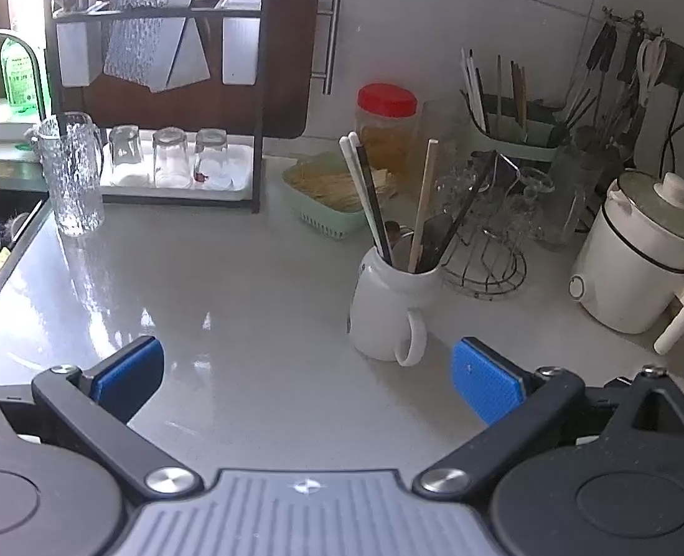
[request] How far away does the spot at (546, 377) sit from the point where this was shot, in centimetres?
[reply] Approximately 10.1 centimetres.
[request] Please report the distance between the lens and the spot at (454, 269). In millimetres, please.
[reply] Its depth is about 654 millimetres.
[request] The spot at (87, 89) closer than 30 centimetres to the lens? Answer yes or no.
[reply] No
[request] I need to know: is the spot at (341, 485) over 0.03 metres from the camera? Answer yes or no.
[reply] Yes
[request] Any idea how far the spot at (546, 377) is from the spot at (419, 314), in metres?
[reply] I'd say 0.356 metres.
